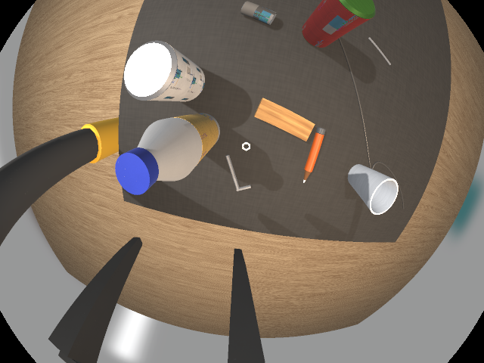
Input: Which would be closer to the fingertips, the bottle or the block?
Output: bottle
Input: Give the sideways, vertical and forward/back distances from the fingertips to the marker. [centimeters] Positive means left and up and forward.
Output: -16.5, 3.3, 16.8
Input: How far away along the pointing direction is the can seen at (162, 74) from the gripper fingertips in centimeters?
Output: 6.7
Input: The can seen at (335, 23) vs. the nut — which is nearer the gripper?
Output: nut
Input: Is the hex key less than 50 cm away from the gripper tips or not?
Output: yes
Input: What is the lateral distance, with direction, from the gripper tips to the cup in centimeters? Positive means left.
Output: -24.8
